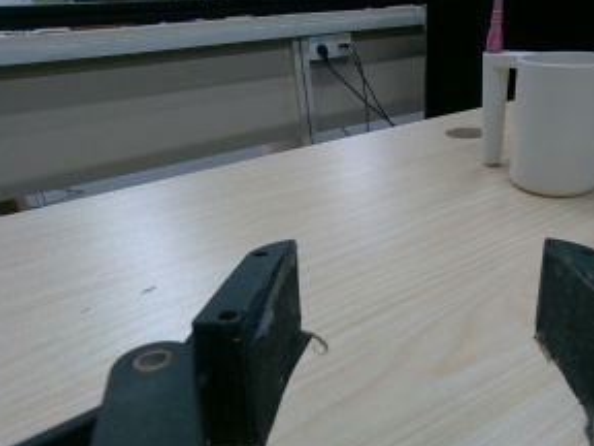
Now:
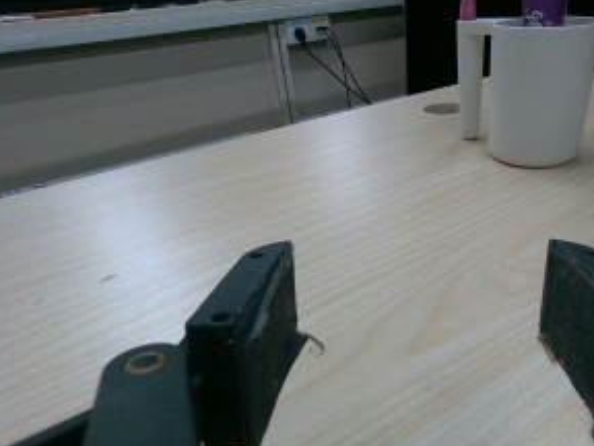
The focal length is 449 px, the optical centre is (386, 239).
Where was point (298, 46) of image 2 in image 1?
[319, 62]
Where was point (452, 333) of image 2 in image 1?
[477, 357]
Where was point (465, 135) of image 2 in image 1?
[487, 161]
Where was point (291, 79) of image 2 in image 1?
[312, 94]
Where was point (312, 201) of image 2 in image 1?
[340, 221]
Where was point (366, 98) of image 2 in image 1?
[384, 114]
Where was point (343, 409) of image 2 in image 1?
[375, 426]
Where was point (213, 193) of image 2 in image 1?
[245, 209]
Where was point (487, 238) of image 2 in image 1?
[509, 265]
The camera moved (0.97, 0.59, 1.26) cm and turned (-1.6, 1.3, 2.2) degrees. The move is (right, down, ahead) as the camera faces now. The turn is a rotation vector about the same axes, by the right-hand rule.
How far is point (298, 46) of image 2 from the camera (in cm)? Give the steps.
In image 1: (319, 62)
Lens distortion: small
Without the rotation = (319, 62) rotated by (1.6, -1.3, -2.2) degrees = (301, 50)
Shift in y = 50 - 46 = 4 px, too small to triangulate
Depth ~ 154.2 cm
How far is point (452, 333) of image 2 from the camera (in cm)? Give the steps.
In image 1: (477, 357)
Lens distortion: small
Without the rotation = (477, 357) rotated by (1.6, -1.3, -2.2) degrees = (470, 340)
Shift in x = 470 - 452 = 18 px
Pixels from centre = 470 - 386 = 84 px
Depth = (focal length * move right - pixels from centre * move ahead) / shift = (449 * 0.97 - 84 * 1.26) / 18 = (435.53 - 105.84) / 18 = 329.69 / 18 = 18.3 cm
